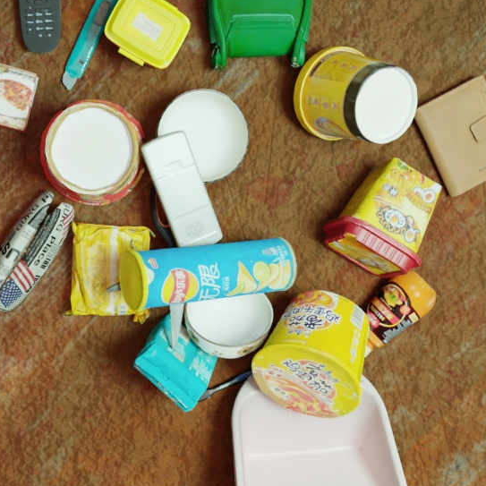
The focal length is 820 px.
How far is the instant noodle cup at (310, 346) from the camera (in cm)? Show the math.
Opposite edges: (317, 289), (317, 416)
Physical size ≈ 15.9 cm
Size in the image = 416 − 289 = 127 px
Distance from the camera = focal length × physical size / size in the image = 820 × 15.9 / 127 = 102.7 cm
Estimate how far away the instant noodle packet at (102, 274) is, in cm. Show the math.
Opposite edges: (109, 225), (109, 316)
Physical size ≈ 11.7 cm
Size in the image = 316 − 225 = 91 px
Distance from the camera = focal length × physical size / size in the image = 820 × 11.7 / 91 = 105.4 cm
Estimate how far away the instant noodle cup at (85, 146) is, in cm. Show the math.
Opposite edges: (91, 99), (91, 205)
Physical size ≈ 13.1 cm
Size in the image = 205 − 99 = 106 px
Distance from the camera = focal length × physical size / size in the image = 820 × 13.1 / 106 = 101.3 cm
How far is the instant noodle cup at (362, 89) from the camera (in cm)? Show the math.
Opposite edges: (293, 95), (417, 95)
Physical size ≈ 15.4 cm
Size in the image = 417 − 293 = 124 px
Distance from the camera = focal length × physical size / size in the image = 820 × 15.4 / 124 = 101.8 cm
